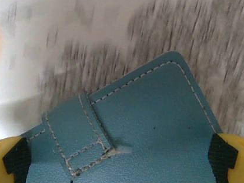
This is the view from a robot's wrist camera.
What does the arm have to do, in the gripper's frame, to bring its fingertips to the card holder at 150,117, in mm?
right 13, up 8 and forward 8

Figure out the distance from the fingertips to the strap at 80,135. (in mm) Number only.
18

